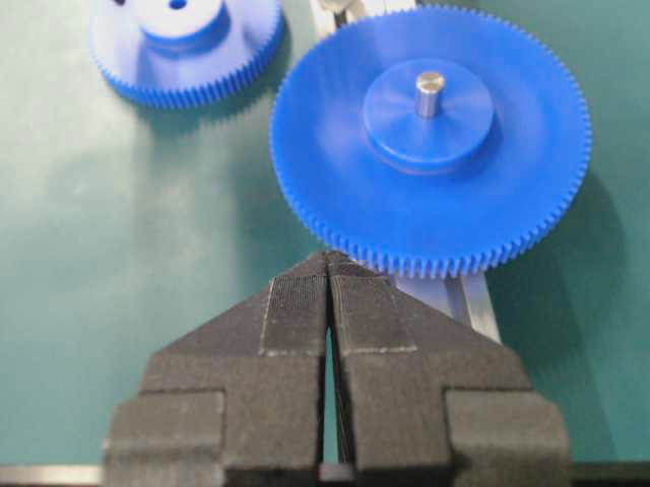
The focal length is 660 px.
<question>checking depth order, the spot at (71, 43) or the spot at (37, 430) nearer the camera? Use a full sentence.</question>
<answer>Of the spot at (71, 43) and the spot at (37, 430), the lower depth value goes to the spot at (37, 430).</answer>
<question>what depth is the spot at (238, 212) at
Use millimetres. Use a full sentence.</question>
<answer>The spot at (238, 212) has a depth from the camera of 353 millimeters.</answer>
<question>How far away from the viewer does the spot at (349, 236) sit, in millimetres? Use a full sentence.</question>
<answer>The estimated depth of the spot at (349, 236) from the camera is 288 millimeters.</answer>
<question>Say how far the spot at (71, 43) is from the spot at (37, 430). Use millimetres. Use a full sentence.</question>
<answer>The distance from the spot at (71, 43) to the spot at (37, 430) is 244 millimeters.</answer>
<question>Find the distance between the spot at (571, 319) and the camera. Use millimetres. Use a full sentence.</question>
<answer>From the lens, the spot at (571, 319) is about 313 millimeters away.</answer>
<question>Check whether the distance from the camera to the spot at (205, 436) exceeds 30 millimeters.</question>
<answer>Yes.</answer>
<question>I need the actual distance from the spot at (205, 436) to the spot at (376, 150), not the on-screen one. Use millimetres. Use a full sentence.</question>
<answer>The actual distance between the spot at (205, 436) and the spot at (376, 150) is close to 237 millimeters.</answer>
